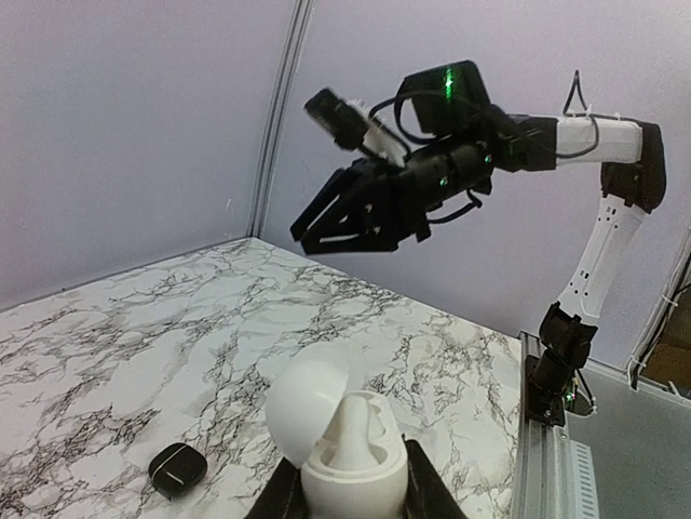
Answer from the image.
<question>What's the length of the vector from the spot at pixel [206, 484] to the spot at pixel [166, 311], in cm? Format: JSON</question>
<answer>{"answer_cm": 31.7}</answer>
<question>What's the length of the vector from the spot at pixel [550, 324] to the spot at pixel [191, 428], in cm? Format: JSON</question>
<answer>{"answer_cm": 51.7}</answer>
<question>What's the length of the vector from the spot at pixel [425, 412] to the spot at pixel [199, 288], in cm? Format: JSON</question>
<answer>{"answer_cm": 43.5}</answer>
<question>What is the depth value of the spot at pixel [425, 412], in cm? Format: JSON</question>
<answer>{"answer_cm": 44.5}</answer>
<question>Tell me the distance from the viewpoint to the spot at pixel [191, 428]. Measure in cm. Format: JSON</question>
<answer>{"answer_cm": 33.4}</answer>
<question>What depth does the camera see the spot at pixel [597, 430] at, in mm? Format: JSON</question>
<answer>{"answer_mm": 454}</answer>
